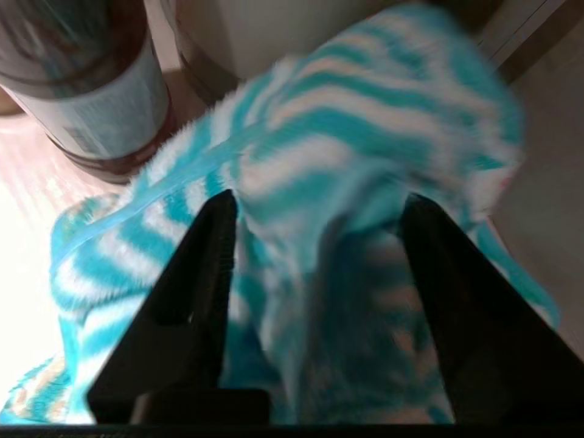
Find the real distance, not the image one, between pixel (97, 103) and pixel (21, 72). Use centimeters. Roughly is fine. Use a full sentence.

Measured point to point, pixel (97, 103) and pixel (21, 72) are 3 cm apart.

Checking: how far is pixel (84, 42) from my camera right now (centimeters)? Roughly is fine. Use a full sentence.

Pixel (84, 42) has a depth from the camera of 14 cm.

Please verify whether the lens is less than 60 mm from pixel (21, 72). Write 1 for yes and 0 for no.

0

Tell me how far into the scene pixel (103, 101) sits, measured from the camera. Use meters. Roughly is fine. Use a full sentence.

In camera coordinates, pixel (103, 101) has a depth of 0.17 m.

